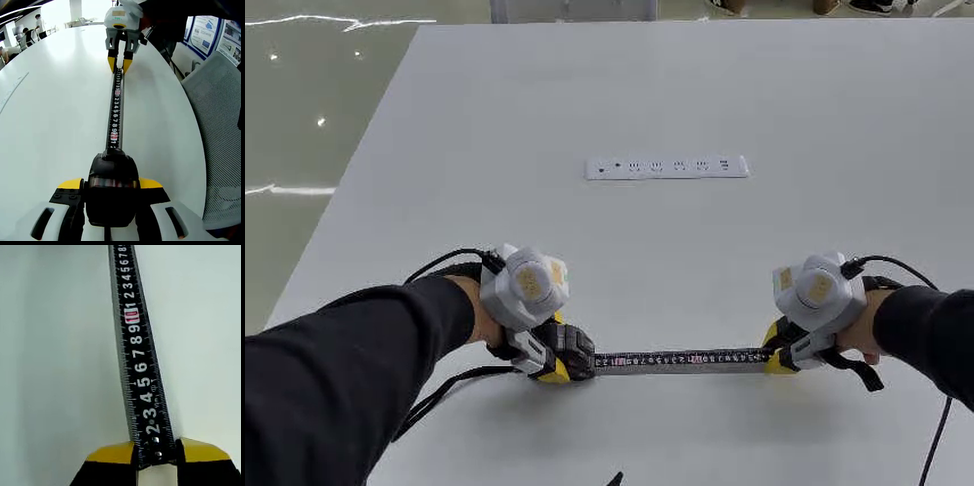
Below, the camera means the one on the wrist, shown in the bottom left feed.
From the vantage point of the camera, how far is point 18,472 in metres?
0.14

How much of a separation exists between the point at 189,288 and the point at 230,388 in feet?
0.30

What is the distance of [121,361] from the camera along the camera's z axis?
0.14 meters

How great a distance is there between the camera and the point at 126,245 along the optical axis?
0.564 ft

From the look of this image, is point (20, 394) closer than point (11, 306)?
Yes

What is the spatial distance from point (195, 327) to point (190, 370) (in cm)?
3.5

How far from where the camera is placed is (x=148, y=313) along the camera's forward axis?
161 mm

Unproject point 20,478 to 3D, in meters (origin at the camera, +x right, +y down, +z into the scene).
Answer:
(-0.086, 0.095, 0.141)

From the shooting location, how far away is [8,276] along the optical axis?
220 millimetres

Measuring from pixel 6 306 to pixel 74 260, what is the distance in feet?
0.30

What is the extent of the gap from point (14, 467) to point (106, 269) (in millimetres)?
200

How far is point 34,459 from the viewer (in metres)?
0.14

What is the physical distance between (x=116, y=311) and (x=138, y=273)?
38 mm

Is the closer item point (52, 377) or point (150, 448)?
point (150, 448)

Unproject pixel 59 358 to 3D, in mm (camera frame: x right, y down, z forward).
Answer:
(-50, -5, 166)

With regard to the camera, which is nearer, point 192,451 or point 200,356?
point 192,451

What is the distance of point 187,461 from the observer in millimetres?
84

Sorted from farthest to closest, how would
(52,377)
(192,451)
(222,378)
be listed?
(52,377) → (222,378) → (192,451)

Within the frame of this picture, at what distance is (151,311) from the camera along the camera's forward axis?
0.529ft

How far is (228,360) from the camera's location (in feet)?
0.45

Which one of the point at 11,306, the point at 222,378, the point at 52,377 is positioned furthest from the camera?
the point at 11,306

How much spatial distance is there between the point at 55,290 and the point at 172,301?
0.12 m

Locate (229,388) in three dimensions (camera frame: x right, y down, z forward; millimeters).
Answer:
(75, 18, 131)
